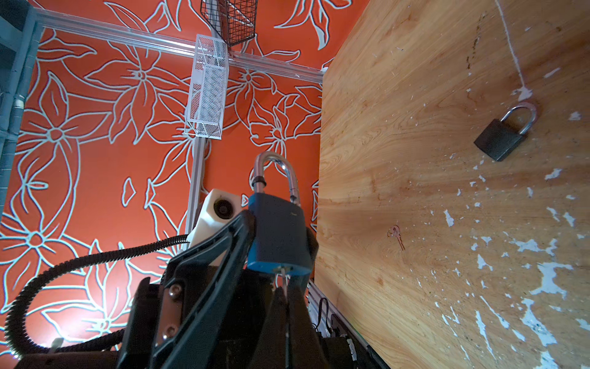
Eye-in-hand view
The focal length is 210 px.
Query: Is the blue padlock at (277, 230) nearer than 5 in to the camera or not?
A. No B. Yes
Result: B. Yes
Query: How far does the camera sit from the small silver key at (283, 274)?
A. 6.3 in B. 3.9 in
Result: B. 3.9 in
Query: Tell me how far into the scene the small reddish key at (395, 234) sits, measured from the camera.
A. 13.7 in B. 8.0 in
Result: A. 13.7 in
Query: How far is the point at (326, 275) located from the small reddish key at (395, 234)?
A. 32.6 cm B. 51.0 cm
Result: A. 32.6 cm
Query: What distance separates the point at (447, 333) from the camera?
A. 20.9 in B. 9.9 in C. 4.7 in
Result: B. 9.9 in
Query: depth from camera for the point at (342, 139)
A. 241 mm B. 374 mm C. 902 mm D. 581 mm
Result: D. 581 mm
